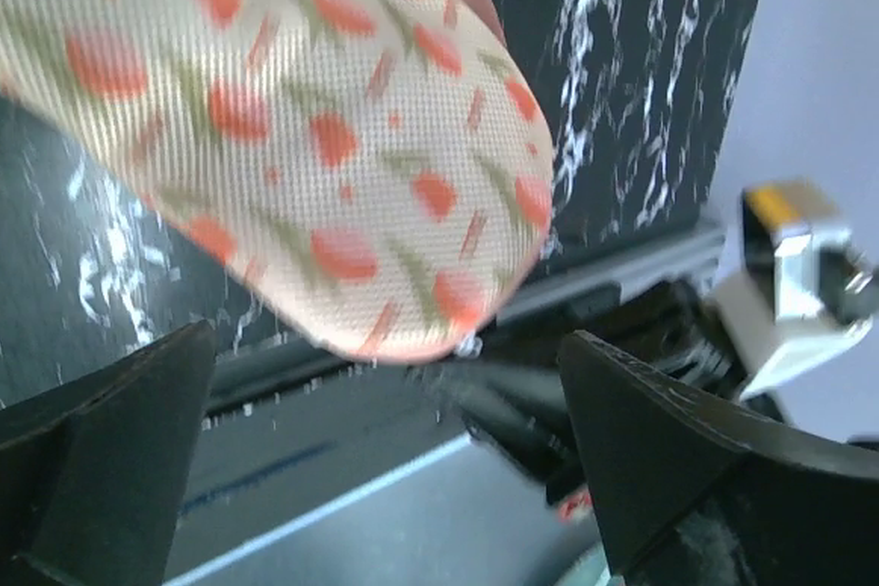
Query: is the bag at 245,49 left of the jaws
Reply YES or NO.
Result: YES
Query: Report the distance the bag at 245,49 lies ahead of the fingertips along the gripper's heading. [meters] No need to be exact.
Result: That'd be 0.13 m.
